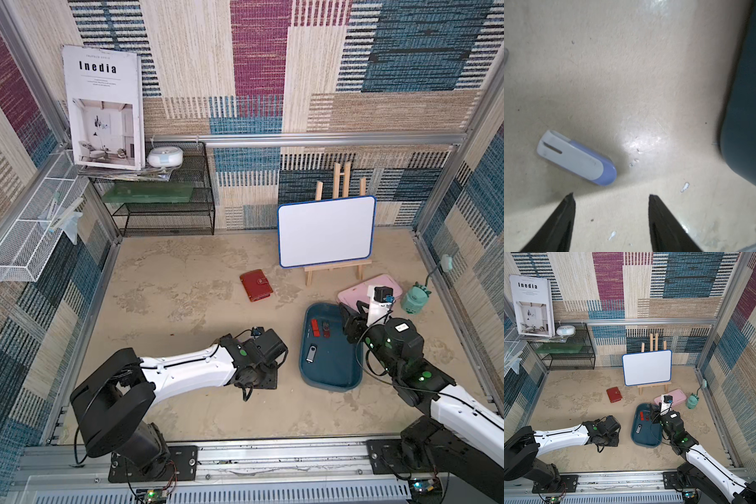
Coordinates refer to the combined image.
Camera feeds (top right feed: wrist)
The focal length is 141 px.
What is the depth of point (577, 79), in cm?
9.4
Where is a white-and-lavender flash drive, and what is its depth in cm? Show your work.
Position in the image: (576, 158)
Endpoints: (540, 139), (616, 178)
Apparent span = √((616 − 540)² + (178 − 139)²) = 85 px
Real span ≈ 6.0 cm
Depth = focal length × real span / apparent span = 141 × 6.0 / 85 = 10.0 cm
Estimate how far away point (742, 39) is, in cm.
11.4
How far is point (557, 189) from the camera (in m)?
0.107
